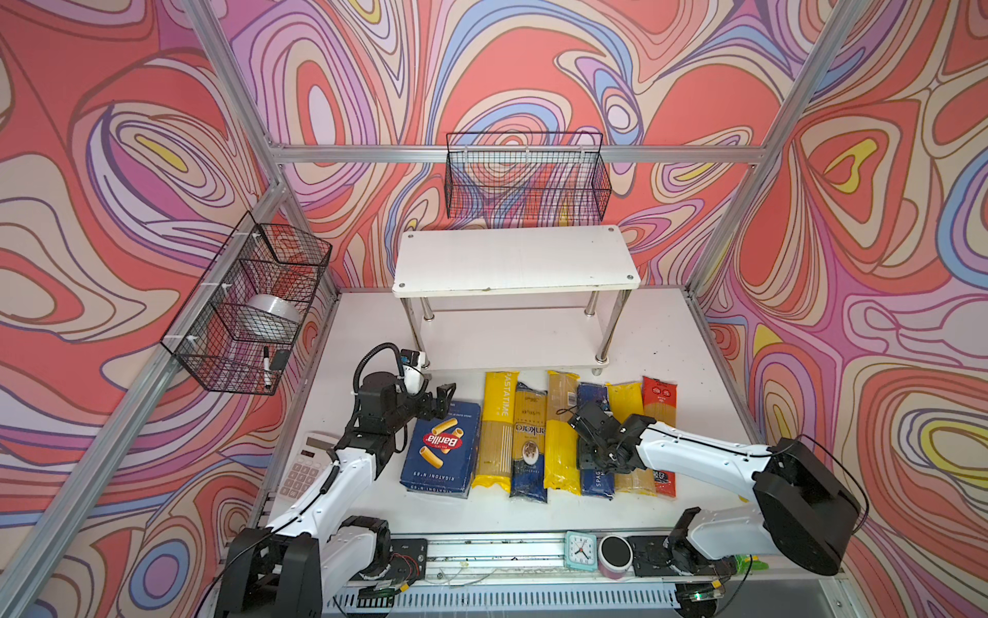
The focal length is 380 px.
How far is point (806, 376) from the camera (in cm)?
81.7
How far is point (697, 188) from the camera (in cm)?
102.5
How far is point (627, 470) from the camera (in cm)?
77.6
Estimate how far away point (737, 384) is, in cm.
107.5
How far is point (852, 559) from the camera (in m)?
0.73
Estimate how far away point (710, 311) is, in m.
1.20
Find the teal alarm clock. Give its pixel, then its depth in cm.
(580, 547), 74.7 cm
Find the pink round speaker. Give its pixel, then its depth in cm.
(615, 553), 71.0 cm
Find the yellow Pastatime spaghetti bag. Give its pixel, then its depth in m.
(496, 436), 0.892 m
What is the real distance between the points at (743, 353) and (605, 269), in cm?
54.6
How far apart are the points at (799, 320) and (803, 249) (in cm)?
15.7
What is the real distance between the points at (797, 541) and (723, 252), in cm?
91.1
